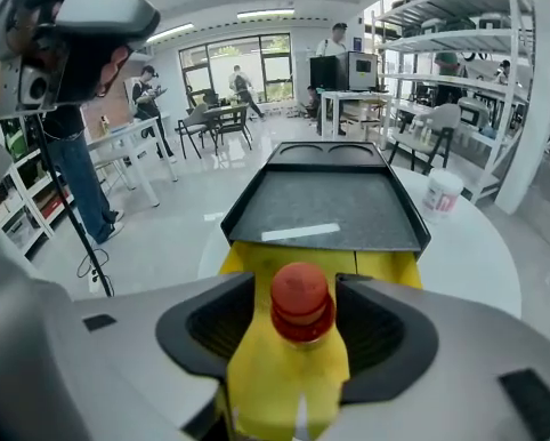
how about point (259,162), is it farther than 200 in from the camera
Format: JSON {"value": false}
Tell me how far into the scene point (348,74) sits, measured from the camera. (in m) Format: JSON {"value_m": 1.402}
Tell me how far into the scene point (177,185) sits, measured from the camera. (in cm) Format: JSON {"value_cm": 198.3}
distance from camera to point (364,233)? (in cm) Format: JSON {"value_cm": 16.8}
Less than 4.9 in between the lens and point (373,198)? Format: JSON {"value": false}
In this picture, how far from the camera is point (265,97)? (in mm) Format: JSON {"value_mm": 4663}
